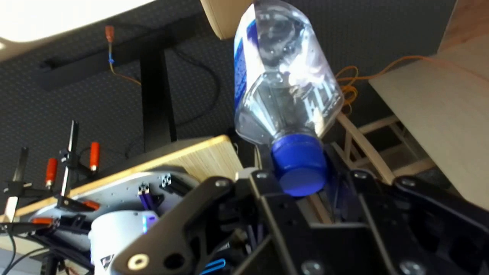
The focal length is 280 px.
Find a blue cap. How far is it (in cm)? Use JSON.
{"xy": [299, 166], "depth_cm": 14.3}
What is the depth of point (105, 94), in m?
1.32
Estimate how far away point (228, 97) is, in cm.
156.1
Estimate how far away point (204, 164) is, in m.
0.70
